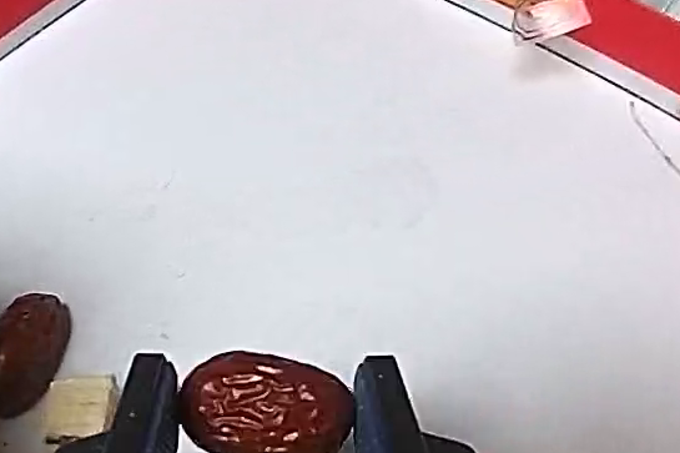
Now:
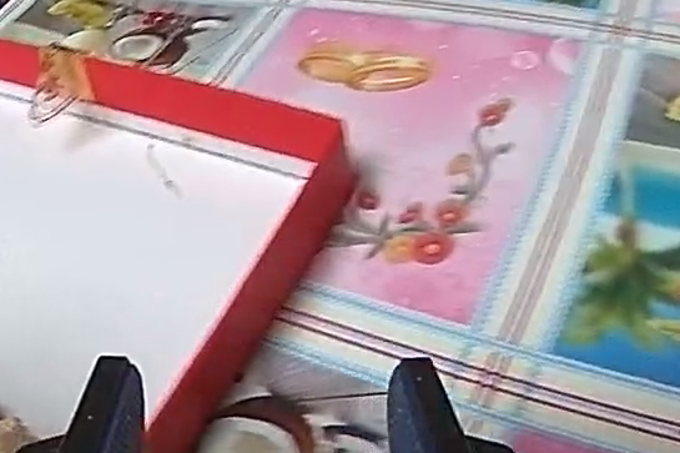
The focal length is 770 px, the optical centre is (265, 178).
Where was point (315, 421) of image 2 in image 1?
out of view
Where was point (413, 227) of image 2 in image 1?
out of view
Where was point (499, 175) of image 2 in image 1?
out of view
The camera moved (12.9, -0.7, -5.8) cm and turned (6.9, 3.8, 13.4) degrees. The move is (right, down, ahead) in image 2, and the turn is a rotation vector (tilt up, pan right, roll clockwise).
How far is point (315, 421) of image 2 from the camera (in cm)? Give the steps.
In image 1: out of view, so can't triangulate
Estimated depth: about 18.8 cm
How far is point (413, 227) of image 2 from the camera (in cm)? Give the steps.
In image 1: out of view, so can't triangulate
Estimated depth: about 22.4 cm
